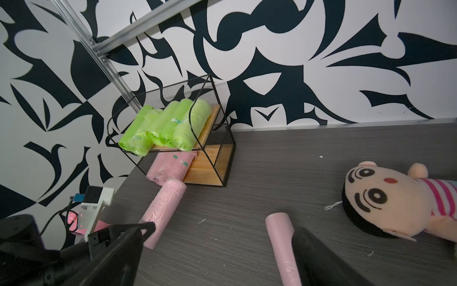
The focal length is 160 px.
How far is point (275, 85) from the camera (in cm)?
49.5
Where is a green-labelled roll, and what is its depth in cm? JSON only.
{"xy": [167, 131], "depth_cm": 38.1}
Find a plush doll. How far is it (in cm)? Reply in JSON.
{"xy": [395, 205], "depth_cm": 23.3}
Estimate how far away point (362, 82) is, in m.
0.414
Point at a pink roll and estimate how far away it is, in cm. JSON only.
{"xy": [162, 206], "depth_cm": 35.5}
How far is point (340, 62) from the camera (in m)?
0.403
